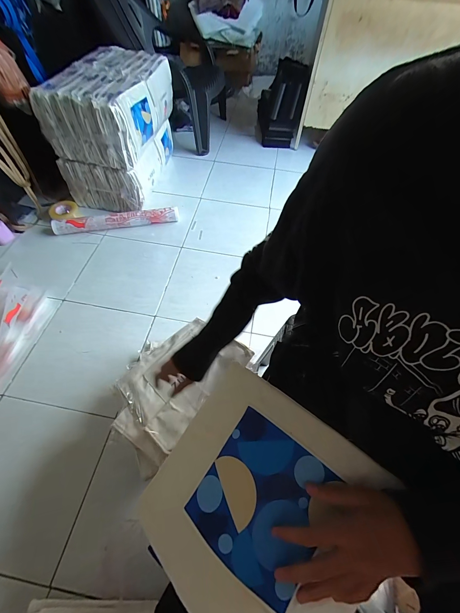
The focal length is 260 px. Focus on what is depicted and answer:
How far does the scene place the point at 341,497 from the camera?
0.297 meters

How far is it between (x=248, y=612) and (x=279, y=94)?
2002 mm

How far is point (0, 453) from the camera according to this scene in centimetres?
81.7

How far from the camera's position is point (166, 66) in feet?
4.449

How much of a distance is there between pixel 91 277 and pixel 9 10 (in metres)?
1.099

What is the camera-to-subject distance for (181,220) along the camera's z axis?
4.536ft

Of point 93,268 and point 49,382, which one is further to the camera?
point 93,268

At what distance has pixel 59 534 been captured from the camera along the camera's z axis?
710 millimetres

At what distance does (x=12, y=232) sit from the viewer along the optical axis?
1293 mm

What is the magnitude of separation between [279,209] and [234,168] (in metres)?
0.459

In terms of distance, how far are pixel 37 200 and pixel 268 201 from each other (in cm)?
123.0

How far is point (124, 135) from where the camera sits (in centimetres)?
111.1

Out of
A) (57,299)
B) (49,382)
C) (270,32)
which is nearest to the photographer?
(49,382)

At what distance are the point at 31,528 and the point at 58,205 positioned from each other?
4.501 feet

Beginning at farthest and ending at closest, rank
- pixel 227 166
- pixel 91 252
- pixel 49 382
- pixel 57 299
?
pixel 227 166, pixel 91 252, pixel 57 299, pixel 49 382

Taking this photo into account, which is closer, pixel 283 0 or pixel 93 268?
pixel 93 268

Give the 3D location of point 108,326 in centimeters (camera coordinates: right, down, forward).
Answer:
(-48.9, 8.0, 106.1)

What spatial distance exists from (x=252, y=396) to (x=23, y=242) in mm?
1356

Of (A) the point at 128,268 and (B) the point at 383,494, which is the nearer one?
(B) the point at 383,494

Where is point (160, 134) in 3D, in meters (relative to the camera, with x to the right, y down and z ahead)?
(-0.374, -0.922, 1.418)

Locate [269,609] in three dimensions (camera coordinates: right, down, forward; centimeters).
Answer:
(4.3, 33.1, 28.9)

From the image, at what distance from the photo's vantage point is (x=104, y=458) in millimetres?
794

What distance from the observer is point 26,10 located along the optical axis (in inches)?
45.69
